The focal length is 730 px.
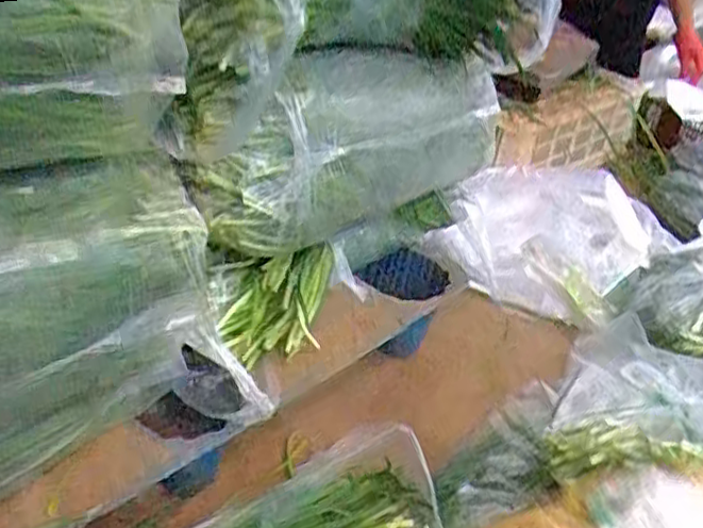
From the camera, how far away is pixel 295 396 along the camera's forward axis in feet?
3.002

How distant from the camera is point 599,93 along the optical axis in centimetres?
170.4

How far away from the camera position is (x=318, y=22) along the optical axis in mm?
752

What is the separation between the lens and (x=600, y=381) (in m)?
0.836

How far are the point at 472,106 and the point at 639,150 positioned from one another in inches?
36.27

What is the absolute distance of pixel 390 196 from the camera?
3.053 feet

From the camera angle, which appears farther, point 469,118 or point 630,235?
point 630,235

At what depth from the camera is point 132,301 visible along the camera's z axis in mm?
634

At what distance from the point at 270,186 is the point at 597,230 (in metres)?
0.688

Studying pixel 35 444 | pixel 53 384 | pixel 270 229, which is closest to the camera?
pixel 53 384

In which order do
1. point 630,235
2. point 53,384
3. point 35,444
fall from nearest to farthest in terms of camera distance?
1. point 53,384
2. point 35,444
3. point 630,235

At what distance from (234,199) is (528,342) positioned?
648 mm

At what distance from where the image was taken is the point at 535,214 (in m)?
1.377

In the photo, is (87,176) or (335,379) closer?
(87,176)

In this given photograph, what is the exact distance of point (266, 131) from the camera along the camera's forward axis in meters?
0.751

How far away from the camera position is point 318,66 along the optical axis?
772 millimetres

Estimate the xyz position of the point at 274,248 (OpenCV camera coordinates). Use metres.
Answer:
(-0.088, -0.018, 0.831)

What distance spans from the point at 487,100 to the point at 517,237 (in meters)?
0.346

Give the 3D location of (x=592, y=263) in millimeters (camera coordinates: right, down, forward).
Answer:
(408, -1, 1228)

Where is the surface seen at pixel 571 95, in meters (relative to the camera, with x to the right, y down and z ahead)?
(0.534, -0.409, 1.762)

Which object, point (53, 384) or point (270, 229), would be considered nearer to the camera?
point (53, 384)

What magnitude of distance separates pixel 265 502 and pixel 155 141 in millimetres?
394

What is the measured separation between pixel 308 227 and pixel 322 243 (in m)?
0.066
